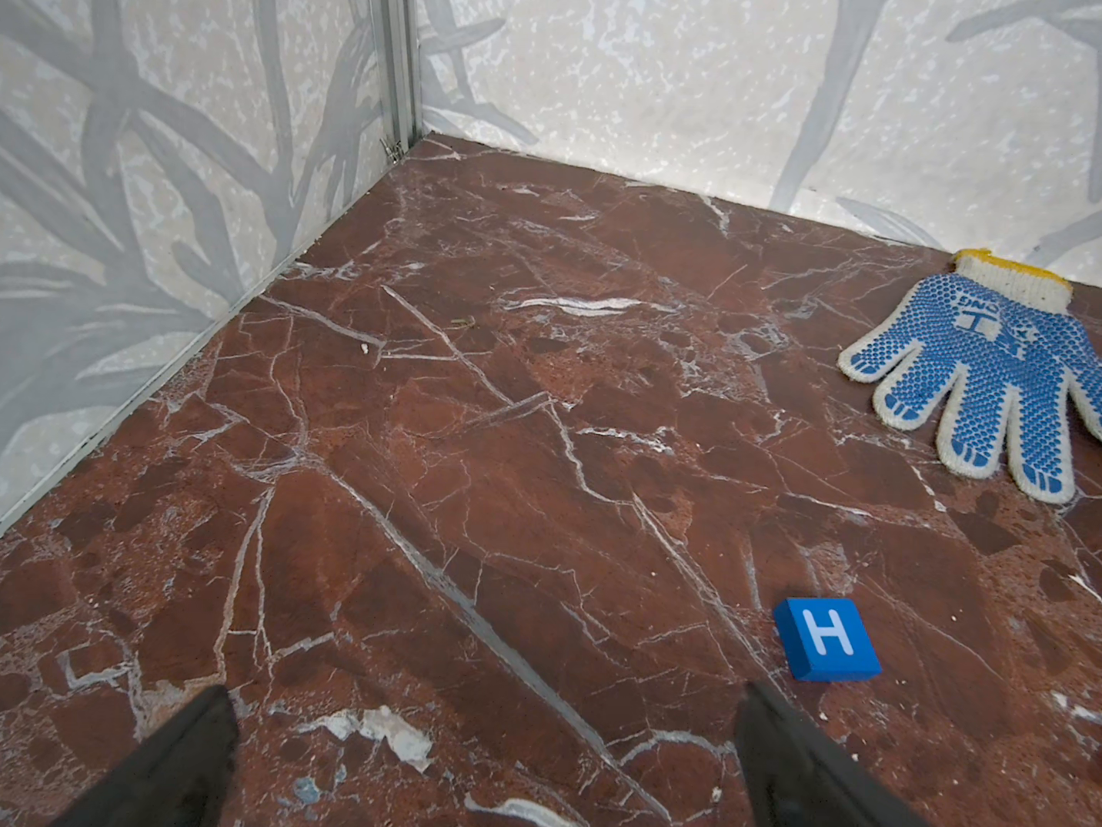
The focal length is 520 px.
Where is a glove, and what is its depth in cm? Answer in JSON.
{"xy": [983, 338], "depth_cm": 35.0}
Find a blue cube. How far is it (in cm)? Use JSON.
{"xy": [824, 637], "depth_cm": 22.3}
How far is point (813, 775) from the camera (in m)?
0.072
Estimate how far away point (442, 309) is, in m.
0.371
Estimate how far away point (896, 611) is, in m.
0.245
